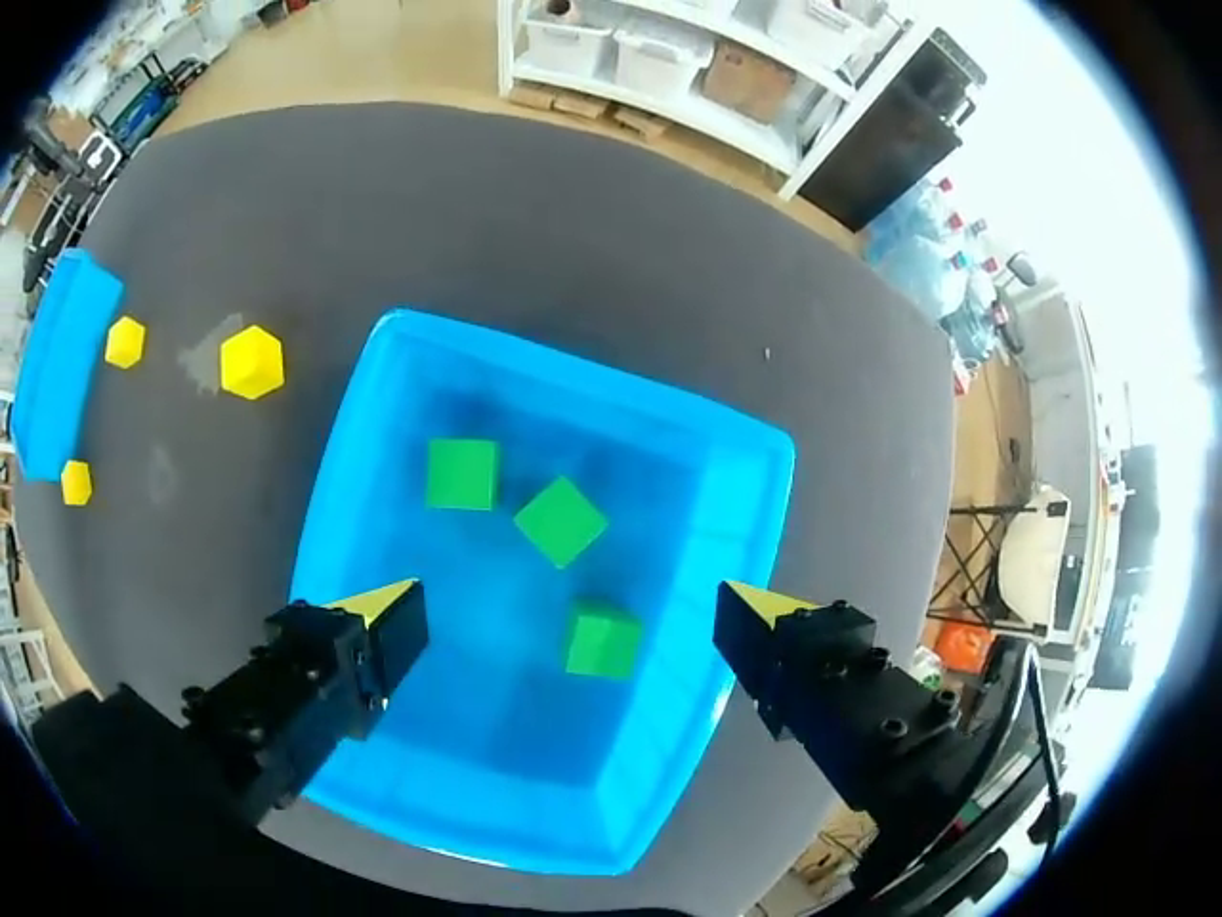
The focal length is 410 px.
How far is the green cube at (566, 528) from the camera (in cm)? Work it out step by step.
Real size ≈ 2.9 cm
Opposite edges: (537, 497), (585, 548)
Apparent size = sqrt((585 - 537)^2 + (548 - 497)^2) = 70 px
Distance = focal length * real size / apparent size = 410 * 2.9 / 70 = 17.0 cm
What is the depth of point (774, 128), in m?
0.969
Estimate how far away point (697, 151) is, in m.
1.095
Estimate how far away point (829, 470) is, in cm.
22.2
